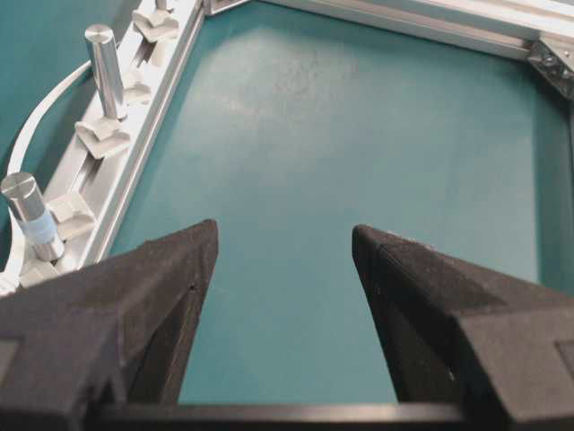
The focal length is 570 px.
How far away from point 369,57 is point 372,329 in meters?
0.179

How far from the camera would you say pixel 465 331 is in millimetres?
84

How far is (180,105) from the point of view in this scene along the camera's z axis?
325 mm

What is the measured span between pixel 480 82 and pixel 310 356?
0.213 m

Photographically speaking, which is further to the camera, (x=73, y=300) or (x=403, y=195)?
(x=403, y=195)

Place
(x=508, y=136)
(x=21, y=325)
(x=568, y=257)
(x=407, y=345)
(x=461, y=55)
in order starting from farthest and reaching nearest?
1. (x=461, y=55)
2. (x=508, y=136)
3. (x=568, y=257)
4. (x=407, y=345)
5. (x=21, y=325)

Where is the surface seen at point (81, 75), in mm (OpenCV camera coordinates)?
(-112, -78, 327)

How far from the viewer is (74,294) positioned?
0.316ft

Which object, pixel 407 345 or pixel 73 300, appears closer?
pixel 73 300

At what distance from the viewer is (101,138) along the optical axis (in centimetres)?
26.9

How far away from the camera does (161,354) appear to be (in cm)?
13.0

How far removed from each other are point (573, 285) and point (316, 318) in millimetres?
140

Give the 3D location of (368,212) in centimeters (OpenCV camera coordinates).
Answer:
(4.9, 0.0, 30.4)

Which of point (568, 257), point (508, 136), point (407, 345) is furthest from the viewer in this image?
point (508, 136)

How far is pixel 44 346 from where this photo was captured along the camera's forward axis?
0.088 m

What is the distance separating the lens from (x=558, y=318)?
86 mm

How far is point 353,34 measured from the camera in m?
0.371

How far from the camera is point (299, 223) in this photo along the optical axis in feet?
0.972

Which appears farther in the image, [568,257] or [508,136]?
[508,136]

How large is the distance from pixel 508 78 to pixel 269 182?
0.589 ft

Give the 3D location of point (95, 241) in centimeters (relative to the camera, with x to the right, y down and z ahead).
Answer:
(-8.0, 1.3, 25.2)

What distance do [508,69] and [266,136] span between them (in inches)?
6.78

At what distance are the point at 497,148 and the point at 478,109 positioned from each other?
0.099 ft
